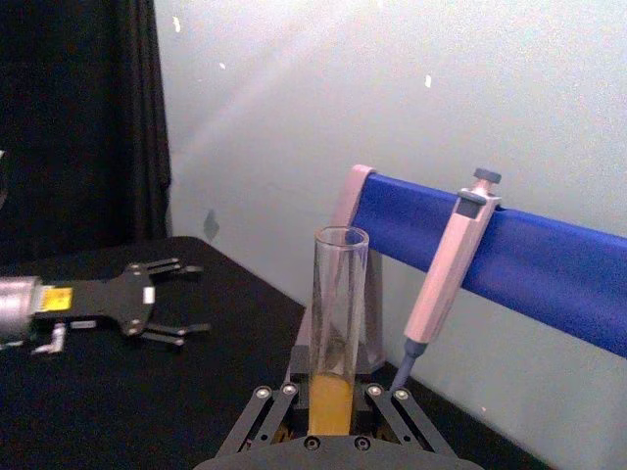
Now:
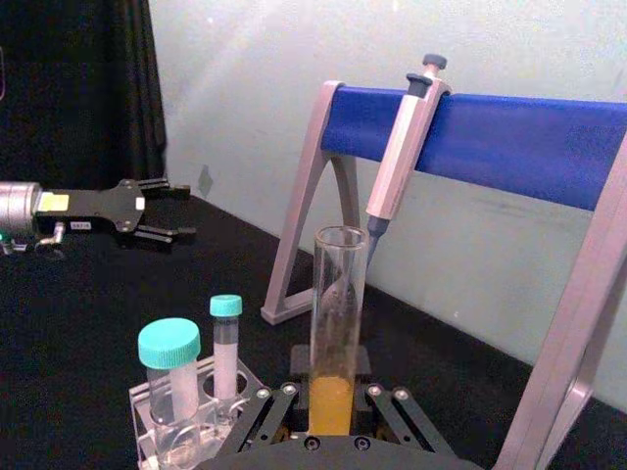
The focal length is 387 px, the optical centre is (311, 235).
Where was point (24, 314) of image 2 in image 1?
[16, 407]
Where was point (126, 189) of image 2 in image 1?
[134, 276]
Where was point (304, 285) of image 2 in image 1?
hidden
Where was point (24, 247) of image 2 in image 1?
[19, 342]
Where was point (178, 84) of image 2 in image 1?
[186, 124]
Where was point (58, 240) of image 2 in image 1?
[58, 348]
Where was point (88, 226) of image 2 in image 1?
[91, 325]
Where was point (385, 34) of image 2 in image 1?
[416, 108]
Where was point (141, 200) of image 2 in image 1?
[150, 290]
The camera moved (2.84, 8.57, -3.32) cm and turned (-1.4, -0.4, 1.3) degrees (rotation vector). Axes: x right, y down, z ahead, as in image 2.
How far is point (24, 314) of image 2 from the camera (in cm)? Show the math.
In image 1: (16, 407)
Lens distortion: small
Without the rotation = (16, 407) rotated by (1.4, 0.4, -1.3) degrees = (27, 401)
Disparity in y = 401 - 314 = 87 px
Pixels from centre = 401 - 235 = 166 px
Depth = (focal length * move down - pixels from centre * move ahead) / disparity = (387 * 8.57 - 166 * (-3.32)) / 87 = (3316.59 - (-551.12)) / 87 = 3867.71 / 87 = 44.5 cm
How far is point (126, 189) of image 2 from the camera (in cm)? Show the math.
In image 1: (134, 276)
Lens distortion: small
Without the rotation = (134, 276) rotated by (1.4, 0.4, -1.3) degrees = (139, 270)
Disparity in y = 270 - 189 = 81 px
Pixels from centre = 270 - 235 = 35 px
Depth = (focal length * move down - pixels from centre * move ahead) / disparity = (387 * 8.57 - 35 * (-3.32)) / 81 = (3316.59 - (-116.2)) / 81 = 3432.79 / 81 = 42.4 cm
